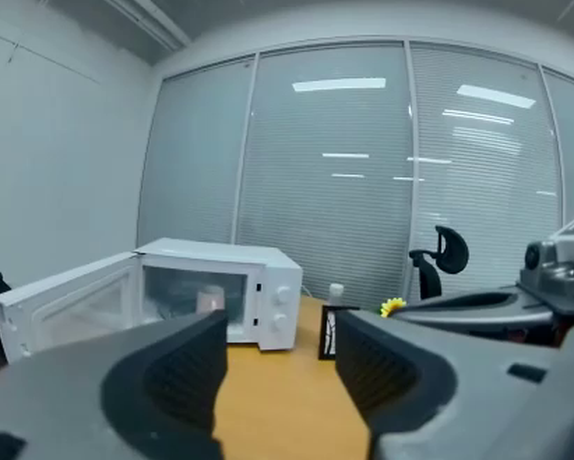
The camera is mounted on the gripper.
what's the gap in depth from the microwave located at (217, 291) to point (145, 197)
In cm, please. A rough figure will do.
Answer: 110
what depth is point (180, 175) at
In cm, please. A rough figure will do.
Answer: 157
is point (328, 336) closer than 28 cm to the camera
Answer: no
